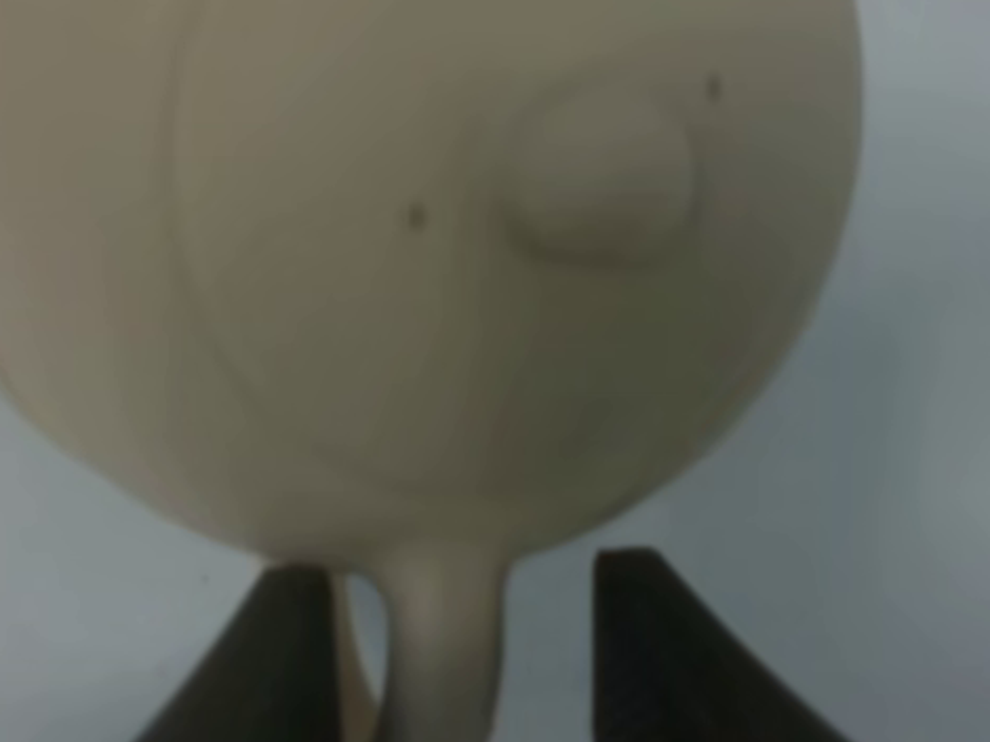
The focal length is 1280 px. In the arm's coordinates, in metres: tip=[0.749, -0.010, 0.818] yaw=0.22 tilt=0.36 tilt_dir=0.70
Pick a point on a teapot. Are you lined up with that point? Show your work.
Teapot: at (369, 142)
Spot straight below the gripper: (440, 608)
Gap right in the image ≈ -0.004 m
Gap up in the image ≈ 0.042 m
Image right, in the arm's axes = (cos(yaw), sin(yaw)) = (cos(0.22), sin(0.22)) = (0.976, 0.218)
Image up, in the arm's axes = (-sin(yaw), cos(yaw)) = (-0.218, 0.976)
Move = gap right × image right + gap up × image up = -0.004 × (0.976, 0.218) + 0.042 × (-0.218, 0.976) = (-0.013, 0.040) m
New position = tip + move = (0.749, -0.010) + (-0.013, 0.040) = (0.736, 0.030) m
Distance to move = √((-0.013)² + 0.040²) = 0.042 m
Lined up (within 0.02 m)? 0.042 ≥ 0.02, so no
